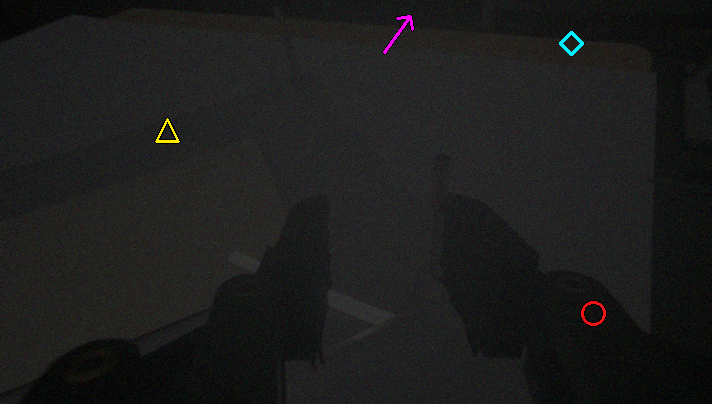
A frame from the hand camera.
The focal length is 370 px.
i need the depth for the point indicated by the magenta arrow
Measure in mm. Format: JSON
{"value_mm": 1799}
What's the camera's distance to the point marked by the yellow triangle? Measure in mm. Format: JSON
{"value_mm": 310}
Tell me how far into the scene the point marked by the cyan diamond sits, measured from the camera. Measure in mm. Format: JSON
{"value_mm": 376}
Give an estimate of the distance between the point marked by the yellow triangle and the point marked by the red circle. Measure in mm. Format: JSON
{"value_mm": 328}
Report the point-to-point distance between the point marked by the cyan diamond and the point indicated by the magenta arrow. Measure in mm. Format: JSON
{"value_mm": 1607}
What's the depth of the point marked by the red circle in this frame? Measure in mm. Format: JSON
{"value_mm": 60}
